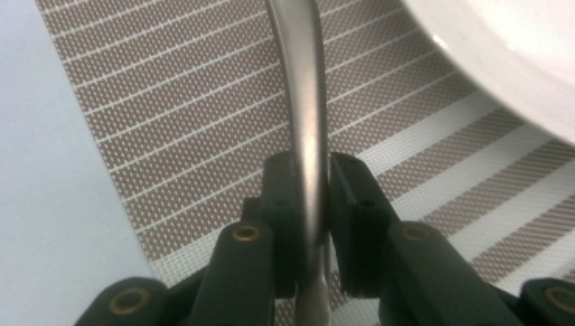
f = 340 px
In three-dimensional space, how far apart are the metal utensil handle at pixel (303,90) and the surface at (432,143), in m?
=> 0.068
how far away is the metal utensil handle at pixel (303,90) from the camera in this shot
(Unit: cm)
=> 10.2
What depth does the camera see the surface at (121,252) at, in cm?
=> 11.8
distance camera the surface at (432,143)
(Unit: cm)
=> 14.0
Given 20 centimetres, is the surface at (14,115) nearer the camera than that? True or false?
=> True
